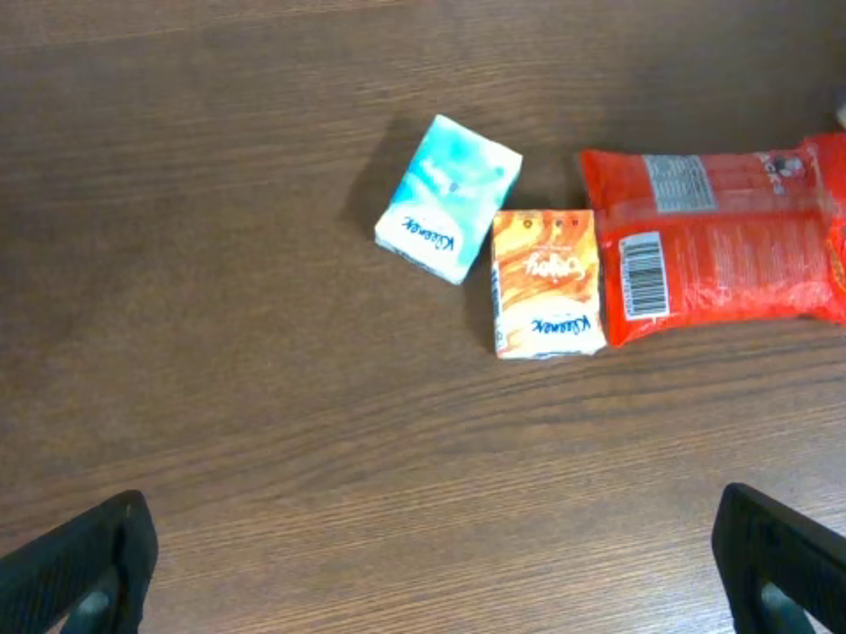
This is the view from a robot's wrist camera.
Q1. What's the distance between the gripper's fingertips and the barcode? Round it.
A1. 23 cm

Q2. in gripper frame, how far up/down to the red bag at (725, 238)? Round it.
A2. down 2 cm

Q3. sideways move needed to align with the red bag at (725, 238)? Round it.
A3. right 15 cm

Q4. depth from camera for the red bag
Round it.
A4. 29 cm

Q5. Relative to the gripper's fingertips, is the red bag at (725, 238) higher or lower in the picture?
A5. higher

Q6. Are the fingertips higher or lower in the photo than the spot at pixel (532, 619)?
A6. higher

